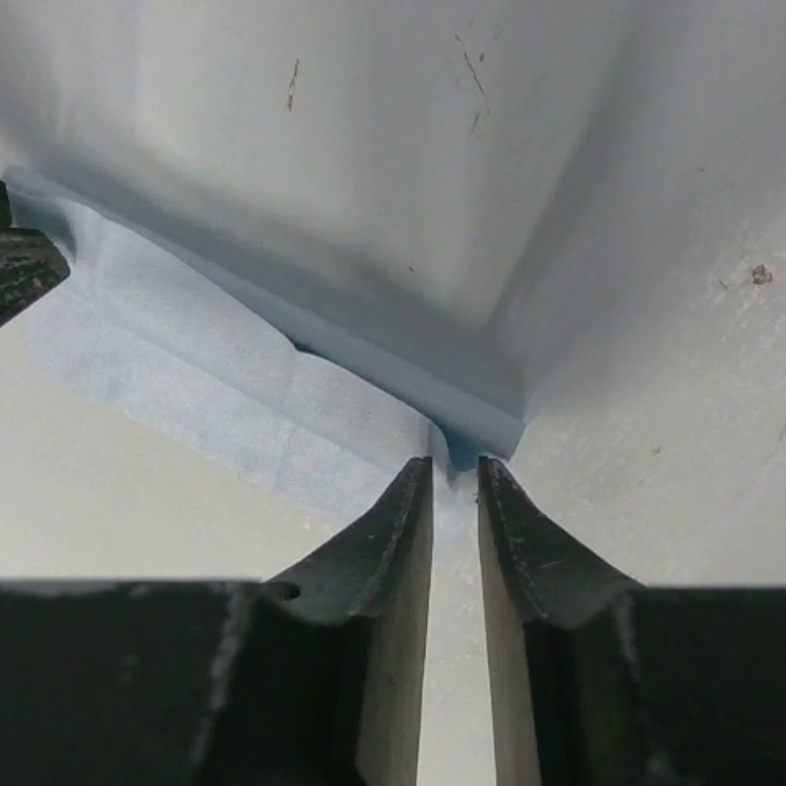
the cloth located at 174,352 lateral position vs fingertips (cm) = 7.4 left
camera-to-cloth located at 174,352 distance (cm) = 16.8
